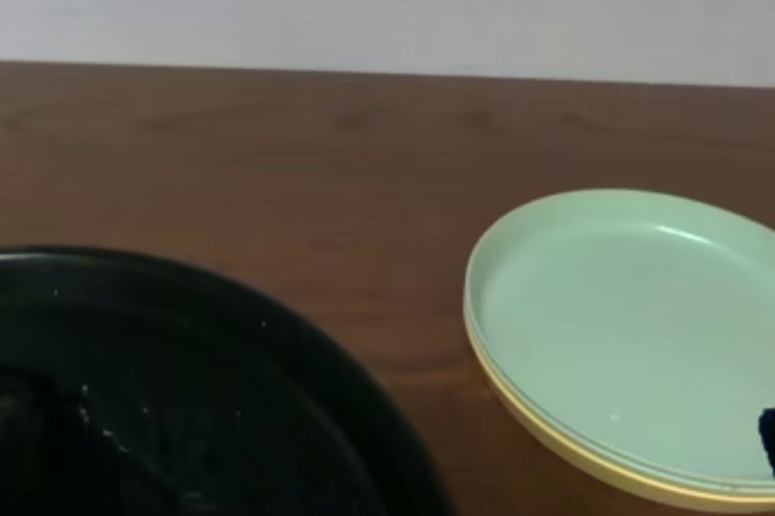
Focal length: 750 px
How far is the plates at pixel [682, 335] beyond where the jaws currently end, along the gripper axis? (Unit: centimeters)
22.0 cm

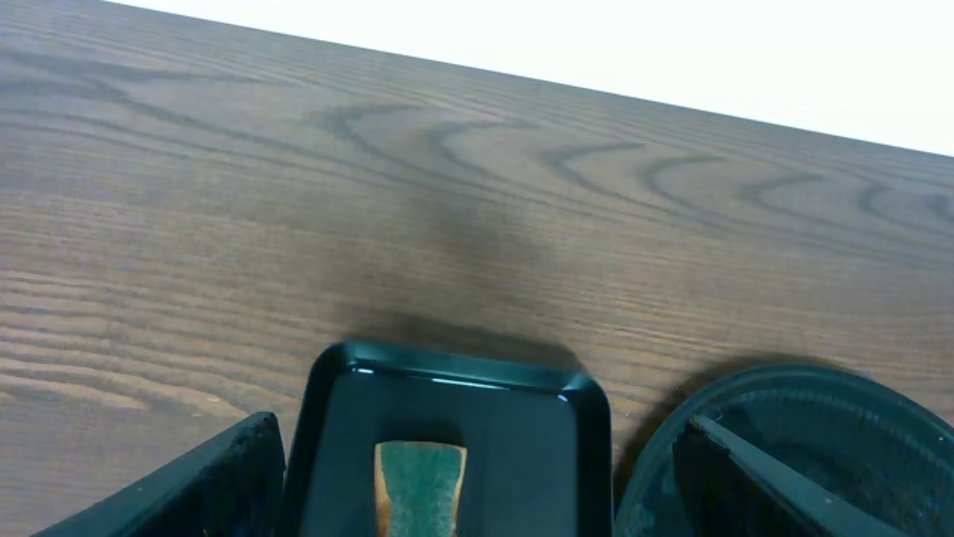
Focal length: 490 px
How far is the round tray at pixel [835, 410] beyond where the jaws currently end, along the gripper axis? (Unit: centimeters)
21.6 cm

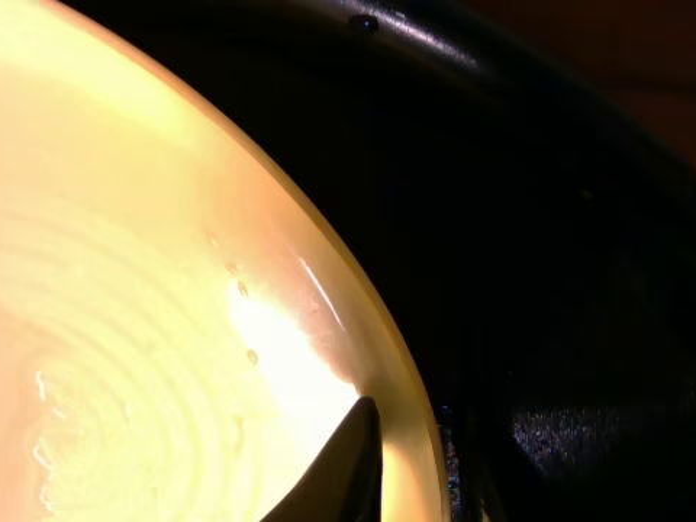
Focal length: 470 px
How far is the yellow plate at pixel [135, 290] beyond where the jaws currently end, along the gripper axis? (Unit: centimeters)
1.5 cm

